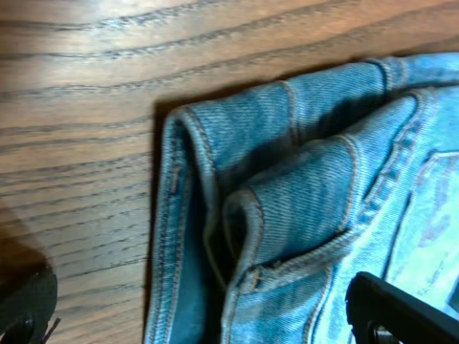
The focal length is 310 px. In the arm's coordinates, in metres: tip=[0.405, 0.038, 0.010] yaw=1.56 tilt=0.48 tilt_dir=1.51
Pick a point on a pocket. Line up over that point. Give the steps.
Pocket: at (457, 186)
Where the gripper would land: (176, 246)
Gap right in the image ≈ 0.171 m
Gap up in the image ≈ -0.013 m (measured parallel to the ground, though from here the point appears above the landing spot)
Image right, in the arm's axes = (cos(yaw), sin(yaw)) = (cos(1.56), sin(1.56)) = (0.011, 1.000)
Image up, in the arm's axes = (-sin(yaw), cos(yaw)) = (-1.000, 0.011)
Move = gap right × image right + gap up × image up = 0.171 × (0.011, 1.000) + (-0.013) × (-1.000, 0.011) = (0.015, 0.171) m
Goal = tip + move = (0.405, 0.038) + (0.015, 0.171) = (0.420, 0.209) m
Length of the move = √(0.015² + 0.171²) = 0.172 m
Lined up to begin with (within 0.02 m)? 0.172 ≥ 0.02, so no
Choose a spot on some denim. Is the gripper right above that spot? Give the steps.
Denim: at (334, 170)
Where the gripper would land: (176, 246)
Gap right in the image ≈ 0.035 m
Gap up in the image ≈ 0.036 m
Image right, in the arm's axes = (cos(yaw), sin(yaw)) = (cos(1.56), sin(1.56)) = (0.011, 1.000)
Image up, in the arm's axes = (-sin(yaw), cos(yaw)) = (-1.000, 0.011)
Move = gap right × image right + gap up × image up = 0.035 × (0.011, 1.000) + 0.036 × (-1.000, 0.011) = (-0.036, 0.035) m
Goal = tip + move = (0.405, 0.038) + (-0.036, 0.035) = (0.369, 0.073) m
Length of the move = √((-0.036)² + 0.035²) = 0.050 m
Lined up (within 0.02 m)? 0.050 ≥ 0.02, so no
